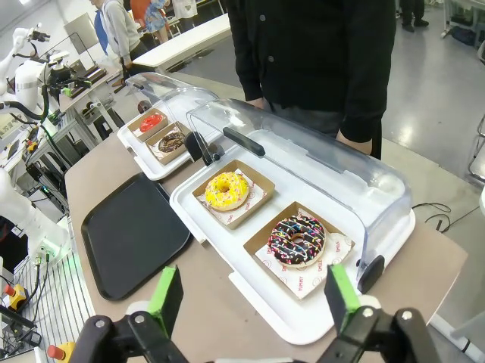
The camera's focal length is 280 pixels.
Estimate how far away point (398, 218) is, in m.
0.327
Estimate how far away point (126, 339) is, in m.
0.087
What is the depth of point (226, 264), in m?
0.501
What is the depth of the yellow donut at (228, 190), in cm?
59.2
